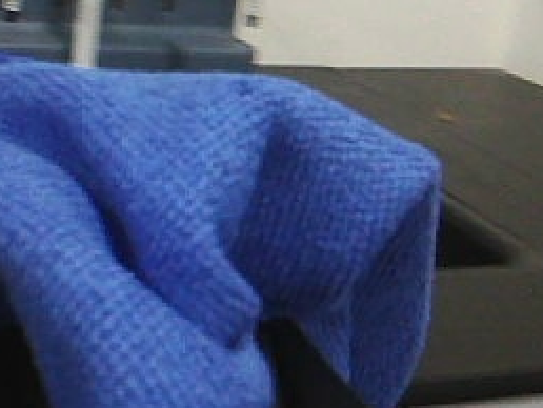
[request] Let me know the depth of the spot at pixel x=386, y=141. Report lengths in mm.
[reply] 115
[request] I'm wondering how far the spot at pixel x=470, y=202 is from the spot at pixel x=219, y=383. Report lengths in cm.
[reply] 96.7
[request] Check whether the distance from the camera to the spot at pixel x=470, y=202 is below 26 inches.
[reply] no
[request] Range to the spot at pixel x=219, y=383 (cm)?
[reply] 9.9
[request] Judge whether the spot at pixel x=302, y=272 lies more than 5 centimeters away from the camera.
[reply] yes
